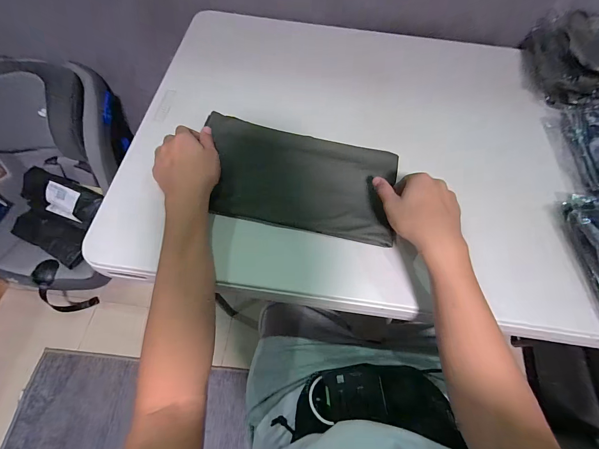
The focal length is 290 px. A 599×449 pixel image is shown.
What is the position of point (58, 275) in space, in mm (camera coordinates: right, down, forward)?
(-771, 163, 919)

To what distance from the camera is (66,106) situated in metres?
0.749

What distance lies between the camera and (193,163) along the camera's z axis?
1.266 ft

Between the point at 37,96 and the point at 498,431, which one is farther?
the point at 37,96

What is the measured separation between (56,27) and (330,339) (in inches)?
41.21

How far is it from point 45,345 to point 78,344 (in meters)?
0.096

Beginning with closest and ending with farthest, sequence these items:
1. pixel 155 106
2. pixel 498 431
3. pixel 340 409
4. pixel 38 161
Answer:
1. pixel 498 431
2. pixel 340 409
3. pixel 155 106
4. pixel 38 161

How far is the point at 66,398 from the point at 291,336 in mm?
945

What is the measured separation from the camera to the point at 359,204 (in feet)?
1.429

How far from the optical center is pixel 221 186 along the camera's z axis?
1.410ft

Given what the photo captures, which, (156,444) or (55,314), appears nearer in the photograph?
(156,444)

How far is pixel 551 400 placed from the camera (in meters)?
0.939

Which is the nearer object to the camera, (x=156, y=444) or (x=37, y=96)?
(x=156, y=444)

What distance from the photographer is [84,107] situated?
77.9 cm

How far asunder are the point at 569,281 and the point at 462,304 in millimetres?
250

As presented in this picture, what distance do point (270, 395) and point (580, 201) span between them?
1.893 ft

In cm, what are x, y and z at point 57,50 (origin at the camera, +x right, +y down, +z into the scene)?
(-65.9, -47.5, 78.1)

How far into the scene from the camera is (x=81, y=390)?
0.968 metres

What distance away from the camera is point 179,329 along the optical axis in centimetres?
32.8

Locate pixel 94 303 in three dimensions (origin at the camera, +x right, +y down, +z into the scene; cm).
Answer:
(-76.6, 29.7, 107.3)

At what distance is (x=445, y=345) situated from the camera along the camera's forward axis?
319mm

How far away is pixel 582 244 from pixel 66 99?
3.684 ft

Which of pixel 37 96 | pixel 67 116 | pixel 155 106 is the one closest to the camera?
pixel 155 106
